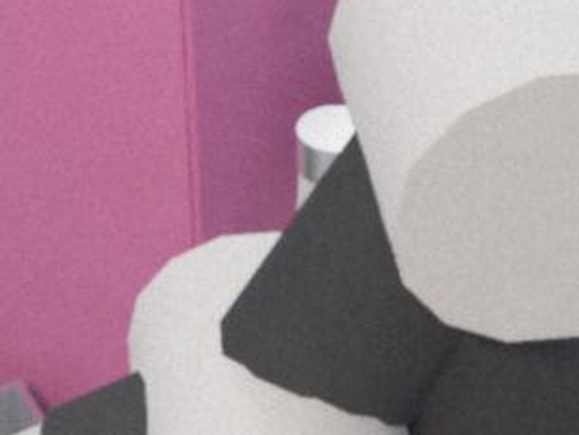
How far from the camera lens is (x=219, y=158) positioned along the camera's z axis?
2.258 ft

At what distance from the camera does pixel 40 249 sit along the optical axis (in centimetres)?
76.0

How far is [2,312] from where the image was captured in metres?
0.81

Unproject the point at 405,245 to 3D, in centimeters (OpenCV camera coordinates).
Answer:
(3.0, 0.7, 41.0)

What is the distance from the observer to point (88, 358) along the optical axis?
790mm

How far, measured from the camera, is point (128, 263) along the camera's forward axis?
730mm

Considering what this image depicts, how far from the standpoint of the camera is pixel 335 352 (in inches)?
18.14

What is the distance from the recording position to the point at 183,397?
485mm

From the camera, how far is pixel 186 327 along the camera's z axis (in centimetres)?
50.7

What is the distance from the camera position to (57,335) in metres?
0.79
